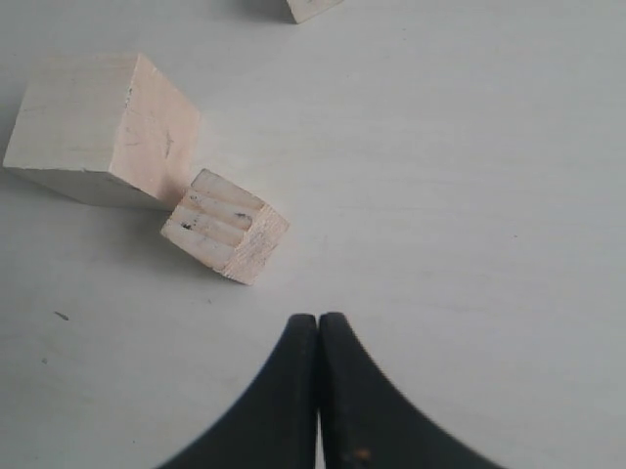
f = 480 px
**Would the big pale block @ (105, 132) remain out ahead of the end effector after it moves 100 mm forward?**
yes

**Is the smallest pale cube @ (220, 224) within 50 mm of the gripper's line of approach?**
no

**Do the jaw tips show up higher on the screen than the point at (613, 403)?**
yes

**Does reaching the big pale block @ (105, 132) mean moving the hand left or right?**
left

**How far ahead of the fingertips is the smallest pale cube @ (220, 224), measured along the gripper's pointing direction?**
165 mm

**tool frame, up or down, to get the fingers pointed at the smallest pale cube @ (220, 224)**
down

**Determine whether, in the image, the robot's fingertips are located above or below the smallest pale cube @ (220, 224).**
below

